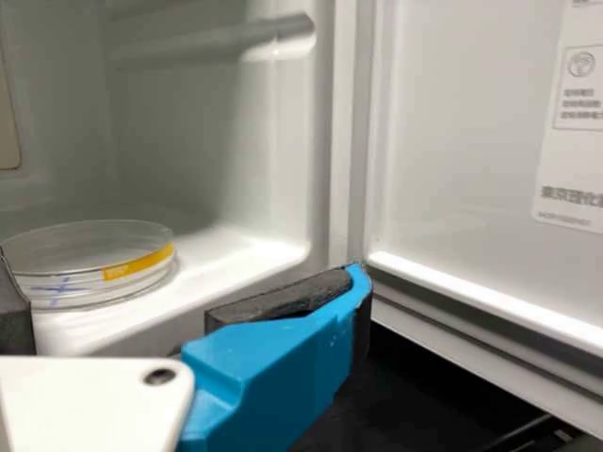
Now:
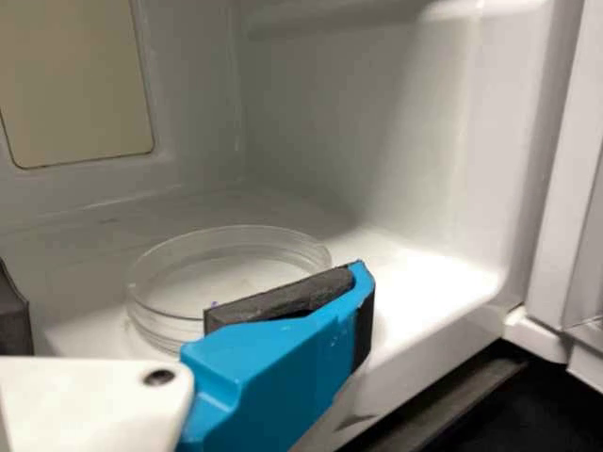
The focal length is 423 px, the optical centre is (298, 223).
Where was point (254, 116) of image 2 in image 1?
[122, 135]
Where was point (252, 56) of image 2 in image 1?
[117, 84]
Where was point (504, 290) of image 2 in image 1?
[311, 257]
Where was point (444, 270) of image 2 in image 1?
[271, 248]
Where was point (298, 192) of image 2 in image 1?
[164, 201]
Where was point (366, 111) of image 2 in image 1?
[210, 129]
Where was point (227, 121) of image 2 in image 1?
[96, 140]
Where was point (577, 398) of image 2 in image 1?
[374, 339]
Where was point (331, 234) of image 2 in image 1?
[188, 231]
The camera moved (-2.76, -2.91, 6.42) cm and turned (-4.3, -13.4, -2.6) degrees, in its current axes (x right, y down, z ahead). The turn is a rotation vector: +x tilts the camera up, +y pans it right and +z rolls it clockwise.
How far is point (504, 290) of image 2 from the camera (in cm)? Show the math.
Same point in image 1: (311, 257)
Lens distortion: small
Without the rotation = (311, 257) rotated by (4.3, 13.4, 2.6) degrees = (412, 229)
Shift in x = 412 − 504 = -92 px
Pixels from centre = 412 − 298 = 114 px
Depth = (focal length × move right − pixels from centre × move ahead) ÷ shift = (423 × (-2.76) − 114 × 6.42) ÷ (-92) = (-1167.48 − 731.88) ÷ (-92) = -1899.36 ÷ (-92) = 20.6 cm
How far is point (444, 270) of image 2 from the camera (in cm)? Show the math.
Same point in image 1: (271, 248)
Lens distortion: small
Without the rotation = (271, 248) rotated by (4.3, 13.4, 2.6) degrees = (370, 217)
Shift in x = 370 − 444 = -74 px
Pixels from centre = 370 − 298 = 72 px
Depth = (focal length × move right − pixels from centre × move ahead) ÷ shift = (423 × (-2.76) − 72 × 6.42) ÷ (-74) = (-1167.48 − 462.24) ÷ (-74) = -1629.72 ÷ (-74) = 22.0 cm
